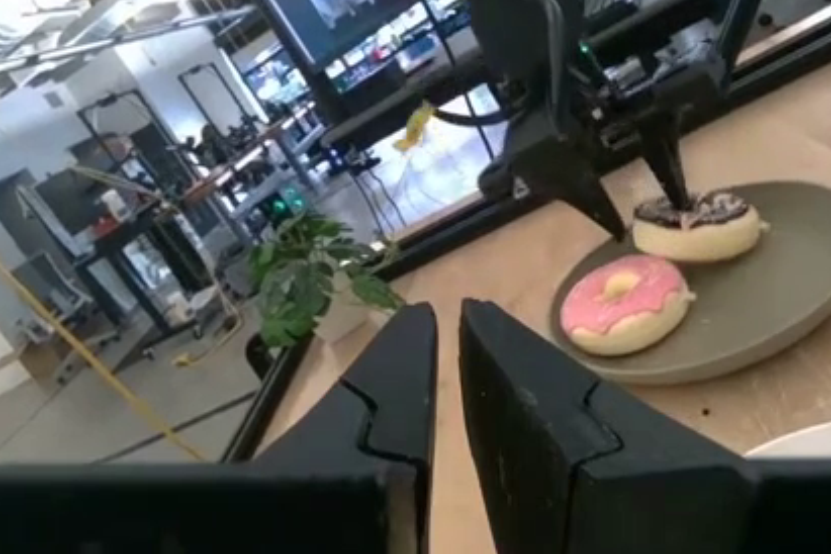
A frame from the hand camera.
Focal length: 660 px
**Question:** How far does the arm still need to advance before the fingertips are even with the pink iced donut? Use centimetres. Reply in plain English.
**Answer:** 27.2 cm ahead.

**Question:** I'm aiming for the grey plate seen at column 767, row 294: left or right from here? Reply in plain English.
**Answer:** Right, judging by the image.

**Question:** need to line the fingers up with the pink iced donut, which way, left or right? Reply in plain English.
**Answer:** Right, I think.

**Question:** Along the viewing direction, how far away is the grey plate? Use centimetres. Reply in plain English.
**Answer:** The camera is 38.4 cm from the grey plate.

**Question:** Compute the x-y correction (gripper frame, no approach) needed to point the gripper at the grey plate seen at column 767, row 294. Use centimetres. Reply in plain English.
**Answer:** Shift 21.8 cm right and 12.6 cm down.

